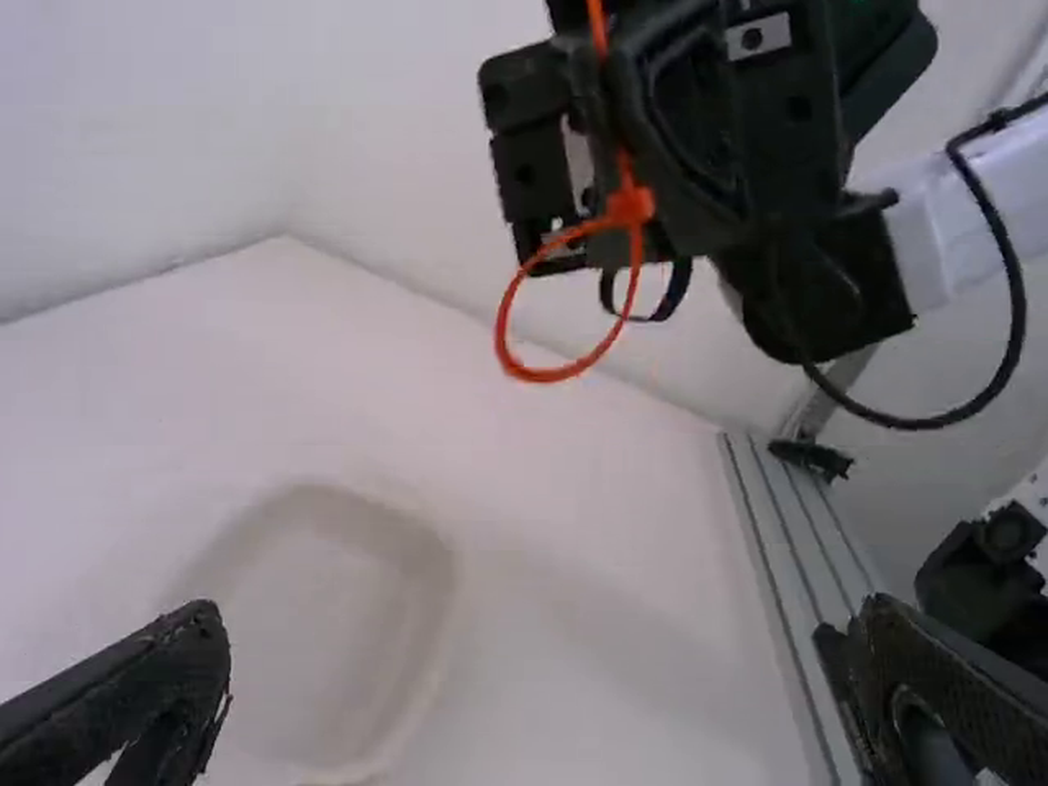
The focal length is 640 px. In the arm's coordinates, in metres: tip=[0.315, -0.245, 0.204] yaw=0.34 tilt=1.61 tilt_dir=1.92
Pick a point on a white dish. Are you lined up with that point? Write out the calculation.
White dish: pixel (326, 605)
Where the gripper would land if lowered vertically: below the image
Error right in the image: about -0.051 m
Error up in the image: about 0.225 m
Image right, in the arm's axes = (cos(yaw), sin(yaw)) = (cos(0.34), sin(0.34)) = (0.943, 0.333)
Image up, in the arm's axes = (-sin(yaw), cos(yaw)) = (-0.333, 0.943)
Move = error right * image right + error up * image up = -0.051 * (0.943, 0.333) + 0.225 * (-0.333, 0.943) = (-0.123, 0.195) m
Goal = tip + move = (0.315, -0.245) + (-0.123, 0.195) = (0.192, -0.050) m
Length of the move = sqrt((-0.123)^2 + 0.195^2) = 0.231 m
Lined up (within 0.02 m)? 0.231 >= 0.02, so no
